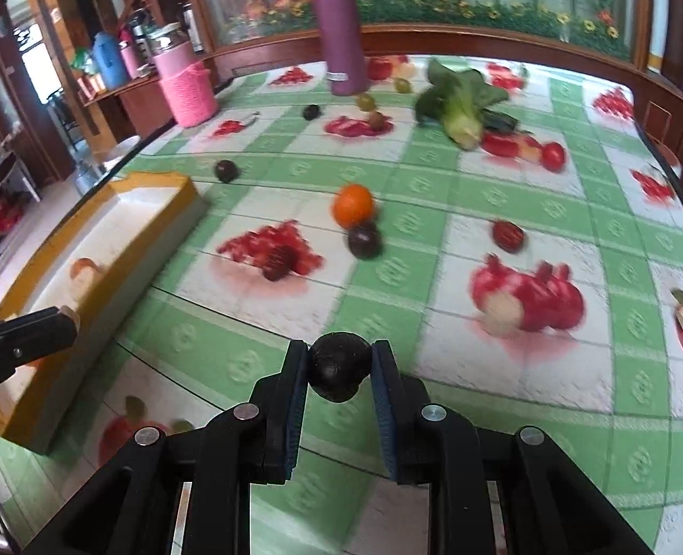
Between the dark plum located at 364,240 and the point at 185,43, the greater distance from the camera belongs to the point at 185,43.
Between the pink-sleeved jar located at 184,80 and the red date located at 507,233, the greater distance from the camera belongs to the pink-sleeved jar.
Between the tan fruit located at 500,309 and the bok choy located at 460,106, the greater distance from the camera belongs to the bok choy.
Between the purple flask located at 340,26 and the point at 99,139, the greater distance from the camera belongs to the point at 99,139.
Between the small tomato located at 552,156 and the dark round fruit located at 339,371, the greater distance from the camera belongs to the small tomato.
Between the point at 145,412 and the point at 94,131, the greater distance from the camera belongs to the point at 94,131.
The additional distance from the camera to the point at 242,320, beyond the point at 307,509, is 3 inches.
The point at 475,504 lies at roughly 2 inches from the camera.
